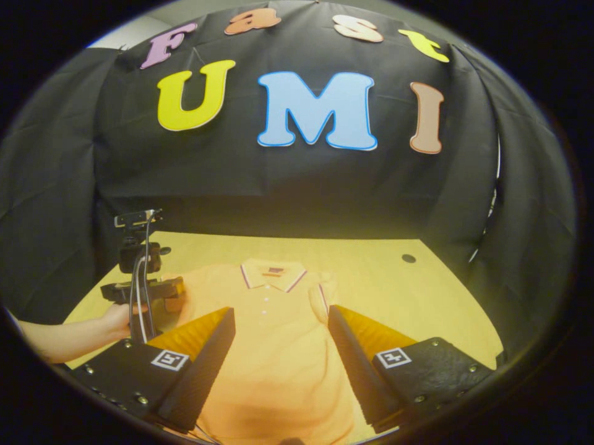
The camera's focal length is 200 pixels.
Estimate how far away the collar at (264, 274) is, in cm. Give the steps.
Real size ≈ 15.2 cm
Edge pixels: (242, 273), (301, 278)
Size in pixels = √((301 − 242)² + (278 − 273)²) = 59 px
Depth = focal length × real size ÷ size in pixels = 200 × 15.2 ÷ 59 = 51.5 cm
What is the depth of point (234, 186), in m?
0.600
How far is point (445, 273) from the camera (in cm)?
45.5
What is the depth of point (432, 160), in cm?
49.4
